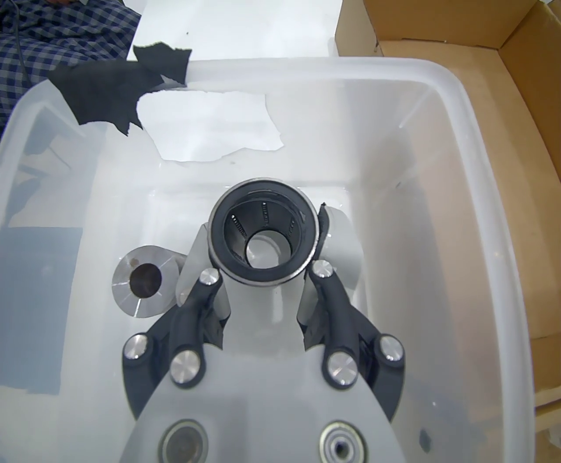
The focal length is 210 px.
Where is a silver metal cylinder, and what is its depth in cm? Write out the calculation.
Location: (140, 281)
Edge pixels: (137, 317), (154, 245)
Apparent size = sqrt((154 - 137)^2 + (317 - 245)^2) = 74 px
True size ≈ 3.8 cm
Depth = focal length * true size / apparent size = 210 * 3.8 / 74 = 10.8 cm
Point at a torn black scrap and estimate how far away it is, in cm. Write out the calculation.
Location: (110, 87)
Edge pixels: (118, 58), (133, 123)
Apparent size = sqrt((133 - 118)^2 + (123 - 58)^2) = 67 px
True size ≈ 2.9 cm
Depth = focal length * true size / apparent size = 210 * 2.9 / 67 = 9.1 cm
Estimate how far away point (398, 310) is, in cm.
11.6
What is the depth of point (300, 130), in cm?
11.5
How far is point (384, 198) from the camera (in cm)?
13.1
